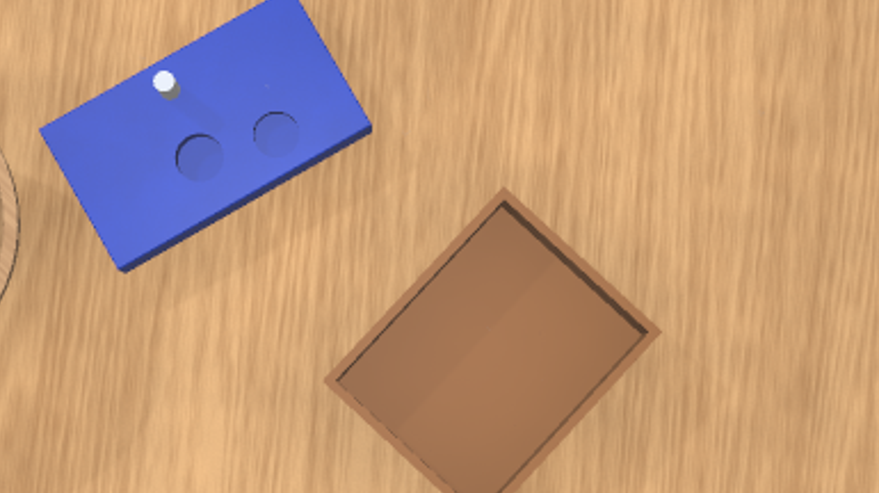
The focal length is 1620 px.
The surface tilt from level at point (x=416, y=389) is 0 deg.
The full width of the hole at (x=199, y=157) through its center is 18 mm.
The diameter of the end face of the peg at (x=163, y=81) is 8 mm.
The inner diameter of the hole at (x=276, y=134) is 17 mm.
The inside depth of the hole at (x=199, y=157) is 7 mm.
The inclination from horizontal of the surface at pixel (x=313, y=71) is 0 deg.
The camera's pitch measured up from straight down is 6 deg.
